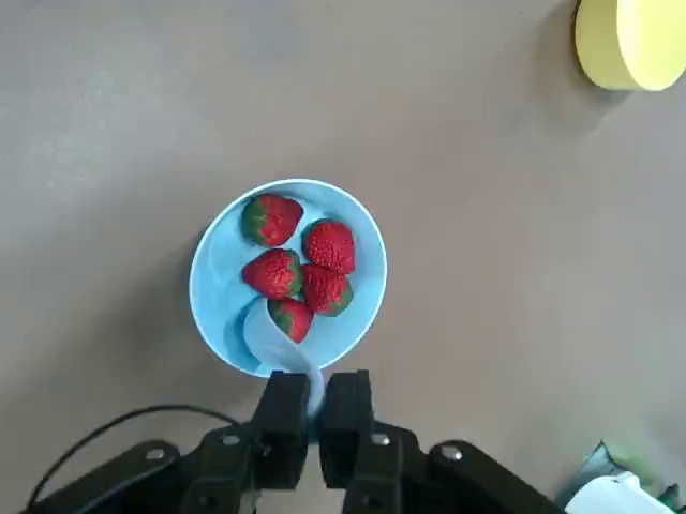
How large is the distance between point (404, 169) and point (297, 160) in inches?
3.38

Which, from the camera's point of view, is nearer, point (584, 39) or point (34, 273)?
point (34, 273)

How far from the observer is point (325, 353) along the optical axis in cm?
26.2

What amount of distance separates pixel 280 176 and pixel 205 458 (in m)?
0.207

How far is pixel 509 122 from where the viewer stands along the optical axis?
35.4 centimetres

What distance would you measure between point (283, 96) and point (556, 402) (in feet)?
1.379

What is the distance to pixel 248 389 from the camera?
0.289 m

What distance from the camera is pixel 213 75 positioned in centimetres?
24.6

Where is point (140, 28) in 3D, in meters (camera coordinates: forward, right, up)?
(0.226, -0.113, 0.128)

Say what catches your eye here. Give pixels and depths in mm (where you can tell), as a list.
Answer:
- blue bowl (215, 273): 253 mm
- spoon (276, 335)

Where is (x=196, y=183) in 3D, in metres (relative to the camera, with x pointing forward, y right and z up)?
(0.252, -0.091, 0.047)

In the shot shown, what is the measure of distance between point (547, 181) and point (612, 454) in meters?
0.382

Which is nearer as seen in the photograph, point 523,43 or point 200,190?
point 200,190

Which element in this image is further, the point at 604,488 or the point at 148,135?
the point at 604,488

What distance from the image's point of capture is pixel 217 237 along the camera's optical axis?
25.0cm

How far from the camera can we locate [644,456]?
56.4cm

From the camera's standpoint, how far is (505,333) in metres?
0.396

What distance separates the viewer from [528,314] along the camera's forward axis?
0.406 m
